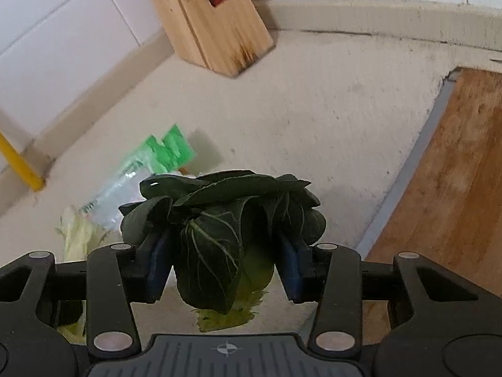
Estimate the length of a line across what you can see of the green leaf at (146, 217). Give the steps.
Actual size ~ 2.2 cm
Edge pixels: (123, 238), (170, 197)
Size in pixels = sqrt((170 - 123)**2 + (238 - 197)**2) = 62 px
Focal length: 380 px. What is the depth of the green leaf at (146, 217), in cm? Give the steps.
Distance = focal length * actual size / size in pixels = 380 * 2.2 / 62 = 13.5 cm
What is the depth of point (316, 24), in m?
0.45
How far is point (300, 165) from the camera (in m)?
0.31
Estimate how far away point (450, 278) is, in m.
0.07
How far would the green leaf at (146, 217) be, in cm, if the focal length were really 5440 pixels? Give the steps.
Distance = focal length * actual size / size in pixels = 5440 * 2.2 / 62 = 193.0 cm
